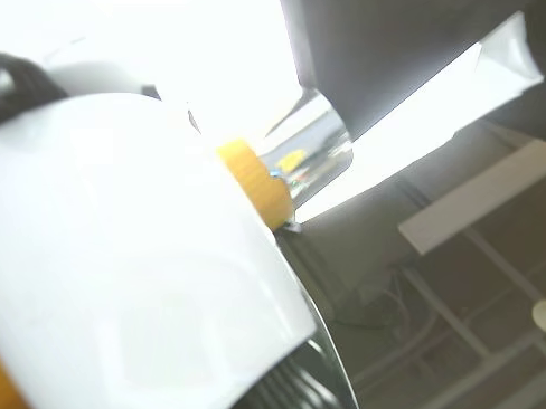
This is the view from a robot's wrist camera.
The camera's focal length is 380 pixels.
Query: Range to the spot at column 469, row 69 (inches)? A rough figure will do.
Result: About 23 in
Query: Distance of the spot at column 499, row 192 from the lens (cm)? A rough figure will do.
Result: About 197 cm
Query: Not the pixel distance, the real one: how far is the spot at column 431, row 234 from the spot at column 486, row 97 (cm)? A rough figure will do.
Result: About 145 cm
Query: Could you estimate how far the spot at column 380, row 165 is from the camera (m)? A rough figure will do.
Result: About 0.66 m
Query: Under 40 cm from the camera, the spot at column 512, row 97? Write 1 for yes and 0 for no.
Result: 0
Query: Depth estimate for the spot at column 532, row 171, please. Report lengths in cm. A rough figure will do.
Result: About 199 cm
